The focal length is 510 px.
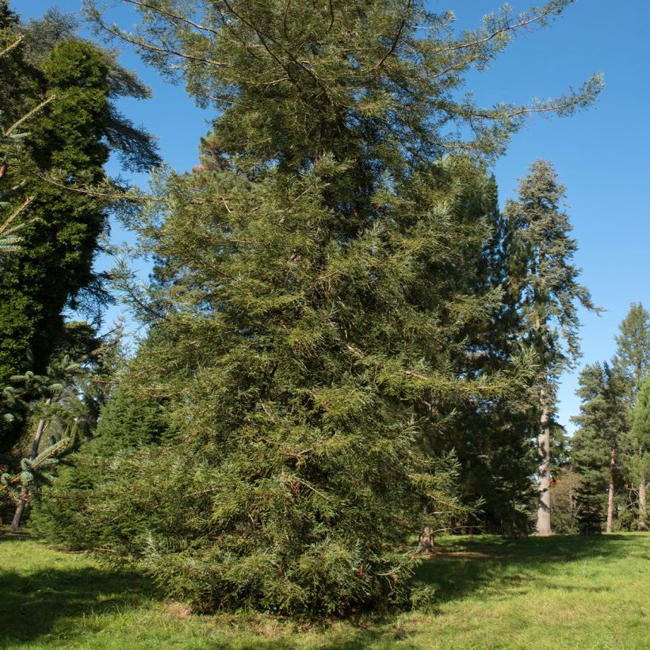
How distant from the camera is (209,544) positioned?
647 cm

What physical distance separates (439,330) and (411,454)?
1.87 m

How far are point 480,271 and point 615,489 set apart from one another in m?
28.8

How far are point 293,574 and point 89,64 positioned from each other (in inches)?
563

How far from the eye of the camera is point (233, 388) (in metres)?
6.68

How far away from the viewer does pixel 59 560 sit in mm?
10281

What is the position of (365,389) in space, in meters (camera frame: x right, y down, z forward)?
(0.49, 0.77, 6.11)

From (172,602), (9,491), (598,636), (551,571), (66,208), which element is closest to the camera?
(9,491)

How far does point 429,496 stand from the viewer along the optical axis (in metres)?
6.98

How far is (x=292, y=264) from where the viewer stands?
656cm

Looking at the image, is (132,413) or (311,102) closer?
(311,102)

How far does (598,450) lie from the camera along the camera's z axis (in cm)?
3328

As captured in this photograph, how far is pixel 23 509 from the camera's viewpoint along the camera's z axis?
18594mm

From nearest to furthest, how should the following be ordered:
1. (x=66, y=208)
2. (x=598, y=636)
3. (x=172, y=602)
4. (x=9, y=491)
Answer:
(x=9, y=491) → (x=598, y=636) → (x=172, y=602) → (x=66, y=208)

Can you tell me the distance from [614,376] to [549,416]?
687 inches

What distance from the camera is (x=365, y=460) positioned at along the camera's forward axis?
596 cm

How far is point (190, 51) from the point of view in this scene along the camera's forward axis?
8352 millimetres

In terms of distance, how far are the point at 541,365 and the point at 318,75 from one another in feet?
37.0

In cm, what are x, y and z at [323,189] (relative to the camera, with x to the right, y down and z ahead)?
(-2, -206, 780)

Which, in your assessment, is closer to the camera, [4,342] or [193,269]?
[193,269]

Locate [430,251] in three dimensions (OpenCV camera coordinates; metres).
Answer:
(1.54, -1.07, 7.47)

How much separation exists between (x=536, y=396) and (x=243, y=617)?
40.4 feet
